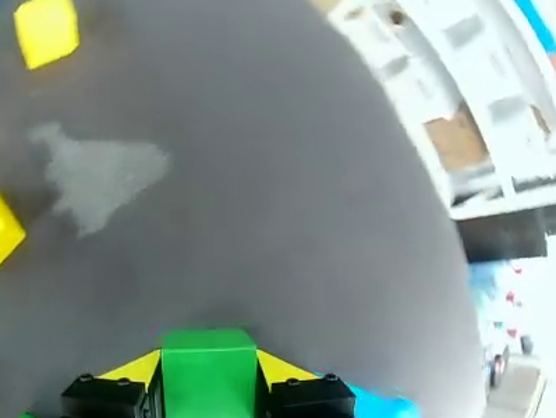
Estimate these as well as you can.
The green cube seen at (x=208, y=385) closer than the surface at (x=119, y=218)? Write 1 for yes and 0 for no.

1

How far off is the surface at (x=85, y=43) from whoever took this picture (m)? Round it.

Looks like 0.13m.

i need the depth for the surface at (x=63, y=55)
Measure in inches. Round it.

Roughly 5in from the viewpoint.

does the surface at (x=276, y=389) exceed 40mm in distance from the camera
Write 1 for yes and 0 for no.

1

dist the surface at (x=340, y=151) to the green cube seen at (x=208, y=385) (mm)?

I get 163mm.

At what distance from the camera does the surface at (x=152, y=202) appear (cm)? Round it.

Roughly 14cm from the viewpoint.

